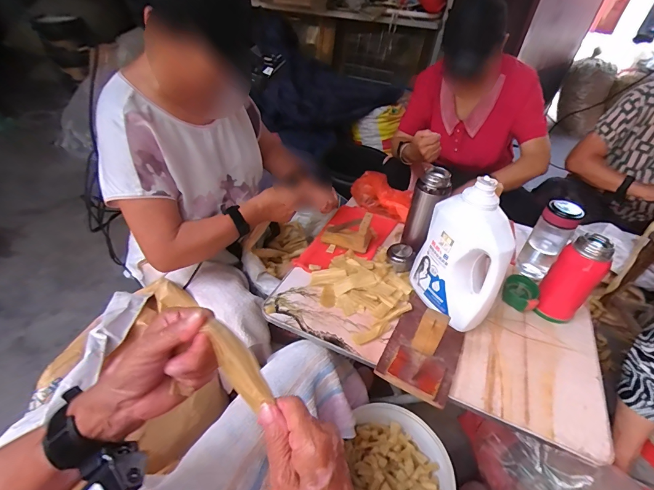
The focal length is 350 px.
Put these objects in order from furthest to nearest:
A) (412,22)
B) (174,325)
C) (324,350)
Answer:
(412,22) > (324,350) > (174,325)

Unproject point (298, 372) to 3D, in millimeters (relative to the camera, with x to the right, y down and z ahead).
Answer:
(-49, 225, 608)

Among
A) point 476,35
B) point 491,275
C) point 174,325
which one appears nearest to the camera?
point 174,325

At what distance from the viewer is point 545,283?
27.08 inches

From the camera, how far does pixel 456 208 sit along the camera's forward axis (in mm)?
569

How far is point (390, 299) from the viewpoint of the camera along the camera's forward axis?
68.9cm

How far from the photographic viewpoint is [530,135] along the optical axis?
3.592ft

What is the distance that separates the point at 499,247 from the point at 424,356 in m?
0.216

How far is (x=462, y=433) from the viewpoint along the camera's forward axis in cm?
97.9

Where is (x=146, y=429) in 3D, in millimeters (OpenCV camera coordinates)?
(-282, 288, 538)

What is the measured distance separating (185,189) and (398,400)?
2.131 ft

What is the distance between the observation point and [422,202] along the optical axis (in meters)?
0.749

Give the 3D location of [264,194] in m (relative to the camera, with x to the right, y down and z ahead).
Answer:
(-0.134, -0.107, 0.738)

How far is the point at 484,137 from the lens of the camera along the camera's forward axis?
120.7 centimetres

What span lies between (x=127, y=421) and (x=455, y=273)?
19.97 inches

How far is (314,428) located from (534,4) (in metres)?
2.505

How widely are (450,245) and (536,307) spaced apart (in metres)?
0.265

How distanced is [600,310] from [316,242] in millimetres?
1114

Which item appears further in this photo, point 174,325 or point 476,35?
point 476,35

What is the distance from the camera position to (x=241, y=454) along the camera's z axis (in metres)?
0.484

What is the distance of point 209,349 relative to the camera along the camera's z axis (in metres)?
0.279

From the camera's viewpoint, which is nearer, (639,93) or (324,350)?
(324,350)

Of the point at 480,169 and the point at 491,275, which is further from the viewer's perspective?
the point at 480,169
